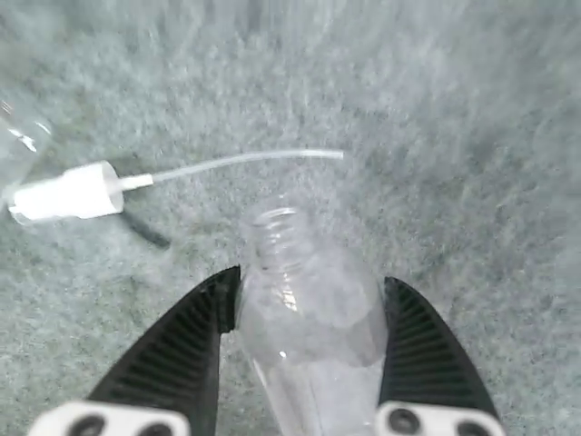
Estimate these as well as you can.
Taking depth into account, what's the distance between the uncapped bottle seen at (x=304, y=322) and the spot at pixel (x=522, y=92)?
Answer: Roughly 0.157 metres
What is the true 3D distance from the spot at pixel (x=540, y=25) to the spot at pixel (x=8, y=410)?
Answer: Roughly 0.326 metres
The spot at pixel (x=113, y=74) and the uncapped bottle seen at (x=304, y=322): which of them is farther from the lens?
Answer: The spot at pixel (x=113, y=74)
Give me the depth of the spot at pixel (x=467, y=217).
Answer: Roughly 0.209 metres
